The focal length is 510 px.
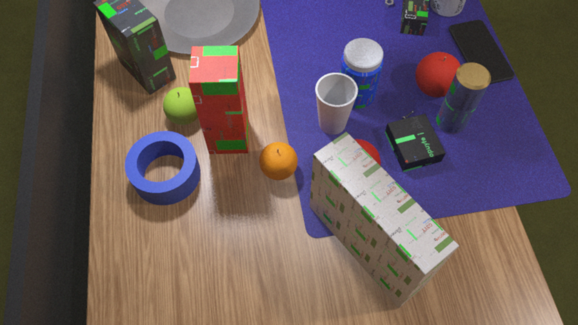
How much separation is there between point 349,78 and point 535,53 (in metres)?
1.468

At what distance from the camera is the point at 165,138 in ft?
2.735

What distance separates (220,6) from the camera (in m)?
1.038

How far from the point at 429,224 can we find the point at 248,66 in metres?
0.499

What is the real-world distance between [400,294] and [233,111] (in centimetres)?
35.7

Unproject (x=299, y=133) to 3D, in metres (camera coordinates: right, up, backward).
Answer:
(0.019, 0.050, -0.891)

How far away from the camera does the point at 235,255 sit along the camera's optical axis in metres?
0.787

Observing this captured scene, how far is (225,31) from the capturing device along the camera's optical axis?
100.0 cm

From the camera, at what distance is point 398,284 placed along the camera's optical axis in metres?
0.686

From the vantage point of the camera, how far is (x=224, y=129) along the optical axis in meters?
0.807

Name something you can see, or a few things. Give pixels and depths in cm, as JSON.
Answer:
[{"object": "cup", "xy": [335, 95], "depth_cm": 87.0}, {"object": "box", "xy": [137, 42], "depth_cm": 82.5}]

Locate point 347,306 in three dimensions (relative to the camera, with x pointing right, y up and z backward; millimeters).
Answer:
(86, -213, -748)

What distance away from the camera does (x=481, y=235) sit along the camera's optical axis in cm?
80.0

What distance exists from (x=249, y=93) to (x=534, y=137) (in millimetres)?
510

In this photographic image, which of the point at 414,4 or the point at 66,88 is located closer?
the point at 66,88

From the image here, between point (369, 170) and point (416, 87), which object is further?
point (416, 87)

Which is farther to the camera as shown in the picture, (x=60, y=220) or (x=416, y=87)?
(x=416, y=87)

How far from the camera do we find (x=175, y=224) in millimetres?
813
